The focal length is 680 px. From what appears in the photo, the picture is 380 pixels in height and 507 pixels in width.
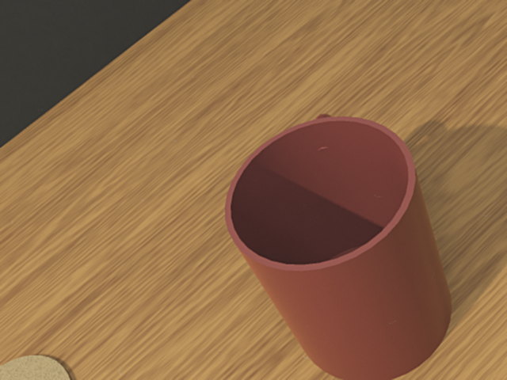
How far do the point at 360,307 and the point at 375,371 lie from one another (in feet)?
0.207

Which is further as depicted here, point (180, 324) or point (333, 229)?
point (180, 324)

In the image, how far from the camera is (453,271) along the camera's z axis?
387 mm

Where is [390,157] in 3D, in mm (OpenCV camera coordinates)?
(67, -16, 334)

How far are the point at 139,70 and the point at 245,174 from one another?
33.2cm

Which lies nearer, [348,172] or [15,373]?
[348,172]

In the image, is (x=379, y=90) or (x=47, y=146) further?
(x=47, y=146)

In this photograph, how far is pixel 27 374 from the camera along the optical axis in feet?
1.459

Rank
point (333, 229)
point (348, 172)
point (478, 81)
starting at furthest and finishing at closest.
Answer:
point (478, 81) > point (333, 229) > point (348, 172)

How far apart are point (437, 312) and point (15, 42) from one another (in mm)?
440

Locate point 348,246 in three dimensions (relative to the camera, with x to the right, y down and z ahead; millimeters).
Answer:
(58, 35, 415)

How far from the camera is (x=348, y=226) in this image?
1.318 feet

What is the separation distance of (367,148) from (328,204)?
5.4cm

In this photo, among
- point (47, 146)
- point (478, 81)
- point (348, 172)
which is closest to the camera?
point (348, 172)

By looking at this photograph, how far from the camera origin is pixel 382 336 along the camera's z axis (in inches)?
12.87

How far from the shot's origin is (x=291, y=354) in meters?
0.390

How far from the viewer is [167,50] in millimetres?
642

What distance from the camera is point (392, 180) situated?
1.152ft

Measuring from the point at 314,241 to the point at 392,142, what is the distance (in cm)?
10.3

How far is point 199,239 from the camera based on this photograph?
47.3 centimetres

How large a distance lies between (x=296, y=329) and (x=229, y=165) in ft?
0.630

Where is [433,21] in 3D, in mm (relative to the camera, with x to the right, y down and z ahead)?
(141, -132, 532)

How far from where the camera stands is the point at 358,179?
0.368 m
